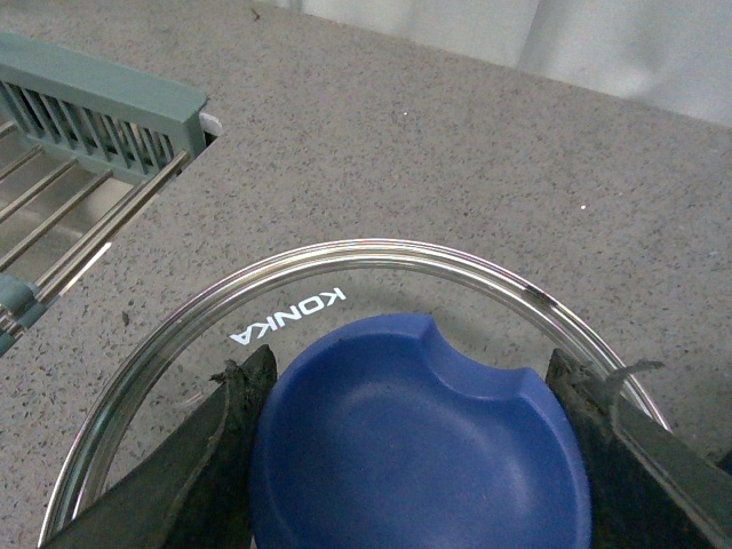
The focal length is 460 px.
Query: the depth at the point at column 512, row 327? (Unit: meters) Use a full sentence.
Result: The point at column 512, row 327 is at a depth of 0.226 m.
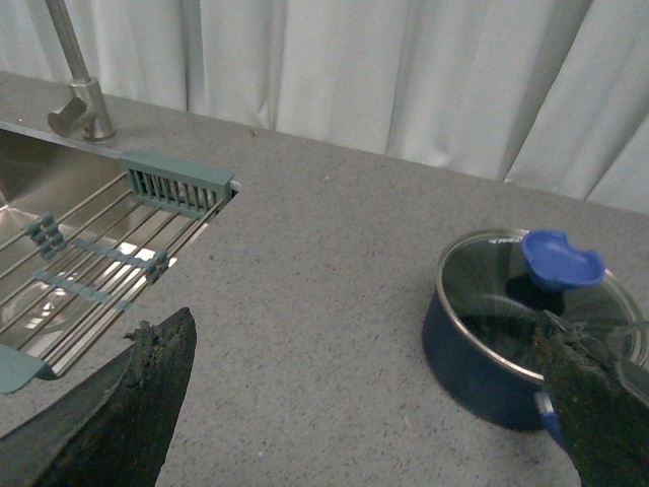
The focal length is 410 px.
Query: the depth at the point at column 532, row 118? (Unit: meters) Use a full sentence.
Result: The point at column 532, row 118 is at a depth of 0.579 m.
